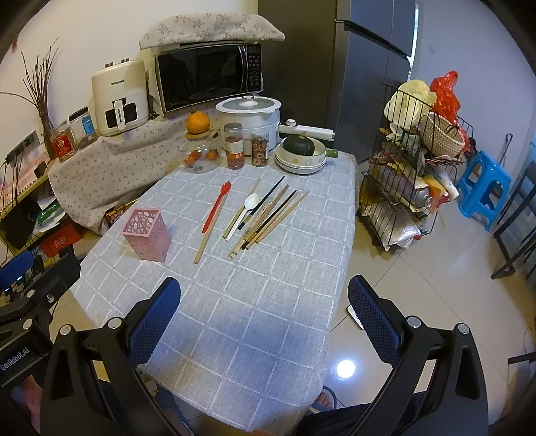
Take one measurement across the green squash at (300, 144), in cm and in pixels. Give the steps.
Real size ≈ 10.0 cm
Edges: (282, 144), (314, 144)
Size in the image = 314 - 282 = 32 px
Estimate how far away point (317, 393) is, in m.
0.250
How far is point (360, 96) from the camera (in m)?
0.766
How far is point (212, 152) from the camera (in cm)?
69.0
